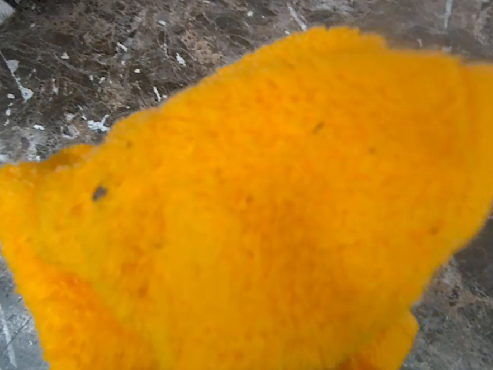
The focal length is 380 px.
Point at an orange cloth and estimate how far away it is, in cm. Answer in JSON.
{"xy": [257, 217], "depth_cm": 6.4}
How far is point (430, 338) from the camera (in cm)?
21.7
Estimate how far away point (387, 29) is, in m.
0.255
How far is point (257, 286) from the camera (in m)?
0.063
